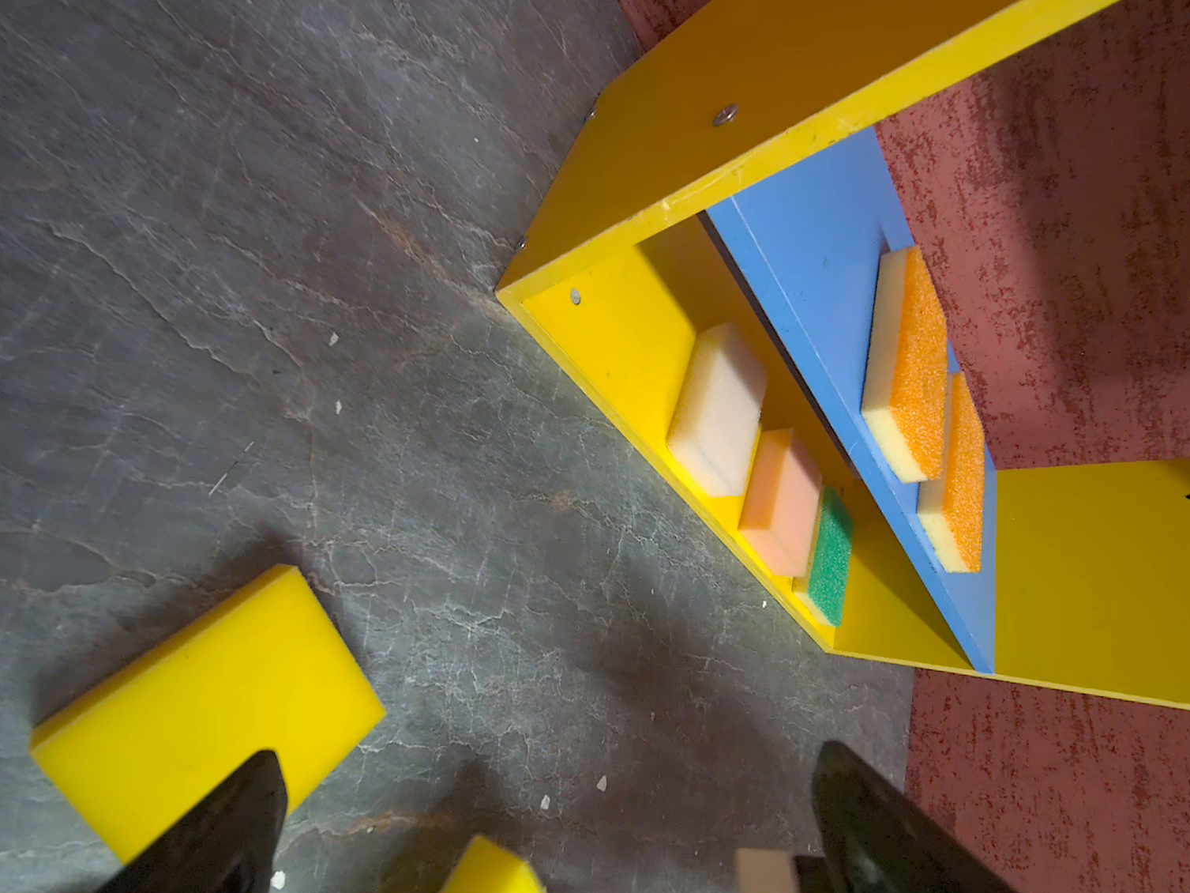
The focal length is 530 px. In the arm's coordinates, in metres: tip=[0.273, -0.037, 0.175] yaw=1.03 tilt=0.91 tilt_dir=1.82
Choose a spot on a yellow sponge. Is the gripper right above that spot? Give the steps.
Yellow sponge: at (252, 680)
Spot straight below the gripper: (283, 659)
Gap right in the image ≈ -0.010 m
Gap up in the image ≈ -0.005 m
Image right, in the arm's axes = (cos(yaw), sin(yaw)) = (cos(1.03), sin(1.03)) = (0.515, 0.857)
Image up, in the arm's axes = (-sin(yaw), cos(yaw)) = (-0.857, 0.515)
Move = gap right × image right + gap up × image up = -0.010 × (0.515, 0.857) + (-0.005) × (-0.857, 0.515) = (-0.001, -0.011) m
Goal = tip + move = (0.273, -0.037) + (-0.001, -0.011) = (0.272, -0.048) m
Length of the move = √((-0.001)² + (-0.011)²) = 0.011 m
Lined up (within 0.02 m)? 0.011 < 0.02, so yes
